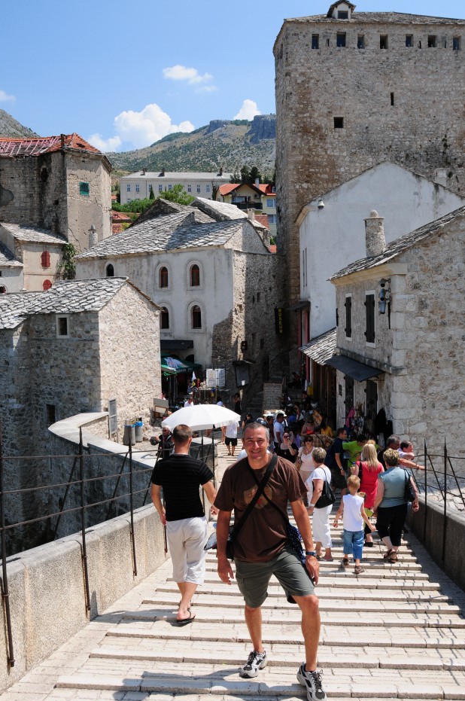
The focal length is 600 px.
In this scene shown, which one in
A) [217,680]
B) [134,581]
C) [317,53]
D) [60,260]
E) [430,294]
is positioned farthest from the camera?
[60,260]

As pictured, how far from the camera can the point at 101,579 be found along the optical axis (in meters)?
6.26

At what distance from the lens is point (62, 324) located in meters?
20.0

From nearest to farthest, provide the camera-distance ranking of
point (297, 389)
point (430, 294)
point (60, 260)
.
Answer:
point (430, 294), point (297, 389), point (60, 260)

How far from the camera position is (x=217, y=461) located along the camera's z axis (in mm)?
13117

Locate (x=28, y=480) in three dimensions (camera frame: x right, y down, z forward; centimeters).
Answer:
(-709, 451, 2079)

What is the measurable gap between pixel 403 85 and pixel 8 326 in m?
26.5

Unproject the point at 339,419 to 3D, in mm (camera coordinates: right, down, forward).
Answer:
(3415, 2181, 18928)

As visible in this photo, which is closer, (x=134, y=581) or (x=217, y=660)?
(x=217, y=660)

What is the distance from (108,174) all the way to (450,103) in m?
24.0

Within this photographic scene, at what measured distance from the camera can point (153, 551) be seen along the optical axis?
314 inches

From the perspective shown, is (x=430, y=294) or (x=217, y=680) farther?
(x=430, y=294)

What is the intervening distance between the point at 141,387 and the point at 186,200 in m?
54.3

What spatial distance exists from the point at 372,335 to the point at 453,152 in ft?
79.5

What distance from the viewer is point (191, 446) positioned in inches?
460

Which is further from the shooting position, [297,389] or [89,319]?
[297,389]

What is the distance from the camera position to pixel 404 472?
7909 millimetres

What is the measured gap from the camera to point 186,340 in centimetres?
3036

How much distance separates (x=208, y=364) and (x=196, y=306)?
3055 mm

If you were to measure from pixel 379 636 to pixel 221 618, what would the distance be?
152 cm

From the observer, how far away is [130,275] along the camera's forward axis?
3198 centimetres

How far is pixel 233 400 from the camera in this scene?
92.1 feet

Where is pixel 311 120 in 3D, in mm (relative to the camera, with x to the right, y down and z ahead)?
(4553, -13204, 34061)
